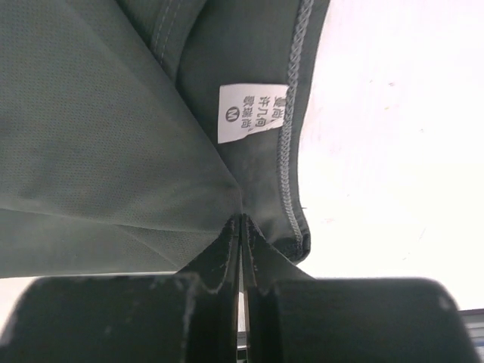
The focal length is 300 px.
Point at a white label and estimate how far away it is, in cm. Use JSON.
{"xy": [253, 111], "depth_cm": 11.4}
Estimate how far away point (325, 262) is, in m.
0.210
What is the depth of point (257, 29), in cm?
9.9
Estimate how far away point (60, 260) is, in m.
0.165
